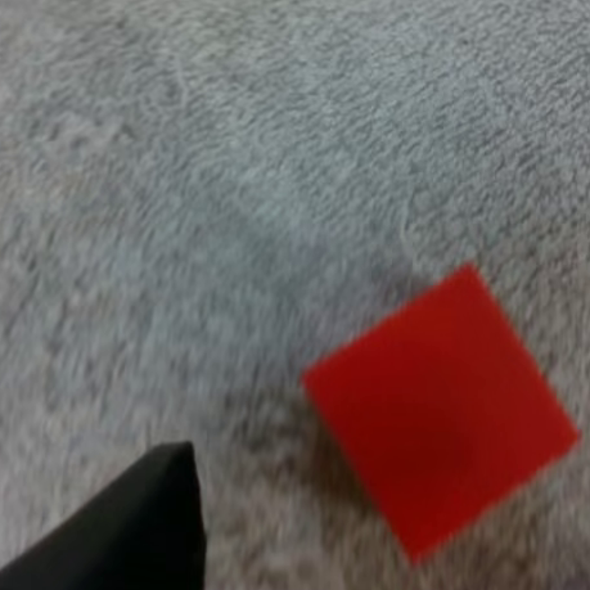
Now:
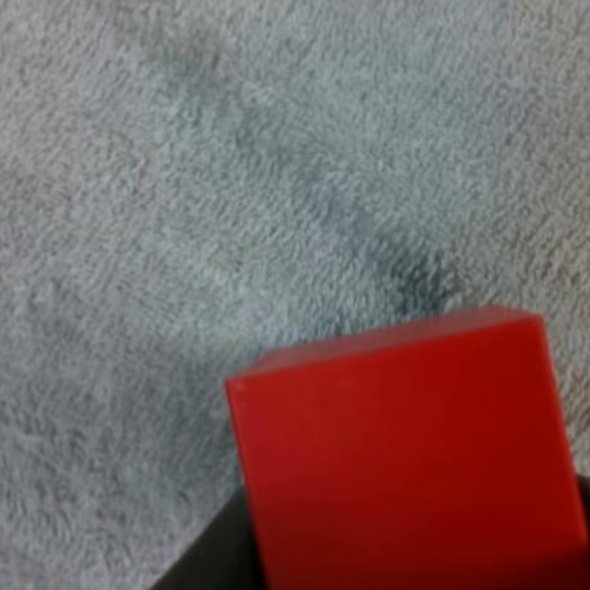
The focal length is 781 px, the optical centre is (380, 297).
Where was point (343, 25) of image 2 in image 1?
out of view
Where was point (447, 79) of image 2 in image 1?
out of view
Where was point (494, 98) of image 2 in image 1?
out of view
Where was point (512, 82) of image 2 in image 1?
out of view
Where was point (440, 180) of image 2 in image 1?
out of view
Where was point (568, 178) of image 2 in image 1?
out of view
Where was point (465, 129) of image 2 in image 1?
out of view
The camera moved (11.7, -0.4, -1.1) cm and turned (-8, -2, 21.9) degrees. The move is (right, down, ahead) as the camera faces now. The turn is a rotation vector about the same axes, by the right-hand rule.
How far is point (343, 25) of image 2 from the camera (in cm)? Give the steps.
Same point in image 1: out of view, so can't triangulate
Depth ~ 18.7 cm
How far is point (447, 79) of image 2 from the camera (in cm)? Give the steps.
Same point in image 1: out of view, so can't triangulate
Depth ~ 19.0 cm
